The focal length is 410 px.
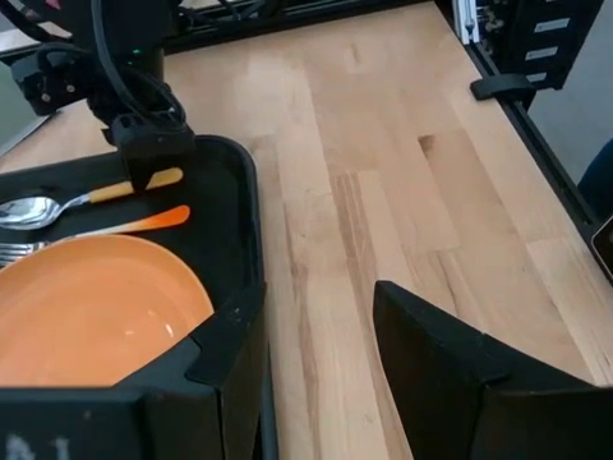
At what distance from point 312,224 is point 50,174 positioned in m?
0.288

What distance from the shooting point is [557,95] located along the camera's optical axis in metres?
1.513

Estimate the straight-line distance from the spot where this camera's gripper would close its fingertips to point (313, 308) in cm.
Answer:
21.2

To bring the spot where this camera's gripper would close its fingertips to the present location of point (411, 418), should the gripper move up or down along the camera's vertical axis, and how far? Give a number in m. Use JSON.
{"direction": "down", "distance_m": 0.018}

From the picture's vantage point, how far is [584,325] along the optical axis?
28.7 centimetres

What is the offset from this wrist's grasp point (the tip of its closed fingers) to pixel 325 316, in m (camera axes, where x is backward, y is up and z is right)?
(-0.203, -0.045, 0.009)

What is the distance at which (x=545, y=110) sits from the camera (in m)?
1.478

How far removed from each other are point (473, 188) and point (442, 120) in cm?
9.0

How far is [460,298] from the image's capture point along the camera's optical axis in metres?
0.309

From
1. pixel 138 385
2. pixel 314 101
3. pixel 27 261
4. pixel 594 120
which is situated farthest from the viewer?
pixel 594 120

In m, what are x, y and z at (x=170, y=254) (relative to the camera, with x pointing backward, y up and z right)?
(-0.319, -0.020, -0.107)

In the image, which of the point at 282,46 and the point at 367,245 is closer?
the point at 367,245

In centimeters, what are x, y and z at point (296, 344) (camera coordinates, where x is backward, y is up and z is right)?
(-30.3, -8.4, -0.7)

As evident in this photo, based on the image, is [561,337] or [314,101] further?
[314,101]

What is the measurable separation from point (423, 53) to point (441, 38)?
3.3 centimetres

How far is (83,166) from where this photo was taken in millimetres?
421

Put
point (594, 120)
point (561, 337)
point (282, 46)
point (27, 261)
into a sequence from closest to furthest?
point (561, 337)
point (27, 261)
point (282, 46)
point (594, 120)

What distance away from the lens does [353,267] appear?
1.096 feet

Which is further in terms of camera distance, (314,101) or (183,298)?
(314,101)

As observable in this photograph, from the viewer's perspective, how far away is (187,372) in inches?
2.37

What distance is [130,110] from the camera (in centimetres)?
29.1

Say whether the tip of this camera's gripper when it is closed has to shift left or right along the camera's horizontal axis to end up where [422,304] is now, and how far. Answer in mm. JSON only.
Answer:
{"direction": "right", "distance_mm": 21}

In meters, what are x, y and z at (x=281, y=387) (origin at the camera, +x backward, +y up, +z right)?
(-0.286, -0.110, -0.018)

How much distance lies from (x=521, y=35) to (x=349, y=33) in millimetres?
251

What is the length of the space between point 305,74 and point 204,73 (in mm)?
132

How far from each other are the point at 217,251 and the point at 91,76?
0.166 meters

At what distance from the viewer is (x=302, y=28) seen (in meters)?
0.548
